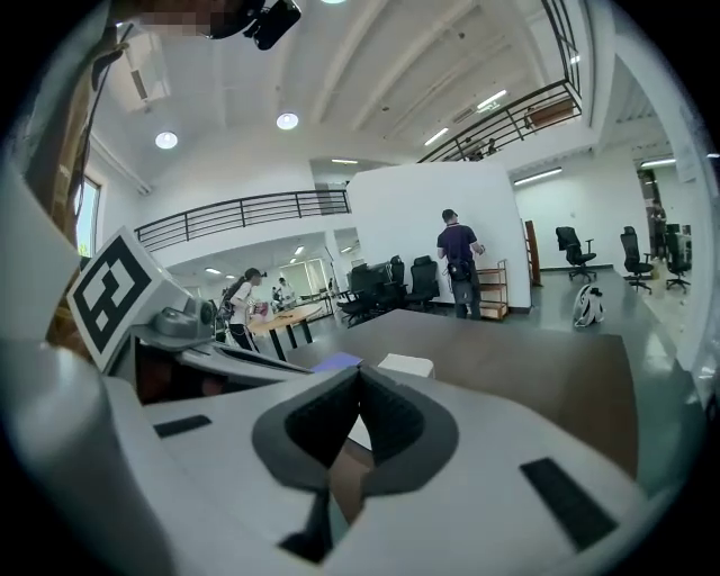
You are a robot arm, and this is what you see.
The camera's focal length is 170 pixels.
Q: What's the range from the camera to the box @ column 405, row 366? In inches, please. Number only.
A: 16.6
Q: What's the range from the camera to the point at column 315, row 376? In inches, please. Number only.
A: 3.6
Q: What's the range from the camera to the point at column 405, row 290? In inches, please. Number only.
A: 119.8
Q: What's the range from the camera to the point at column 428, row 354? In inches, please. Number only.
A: 22.3
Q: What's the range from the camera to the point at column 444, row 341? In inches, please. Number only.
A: 24.2
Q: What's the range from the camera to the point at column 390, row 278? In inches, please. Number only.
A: 133.5
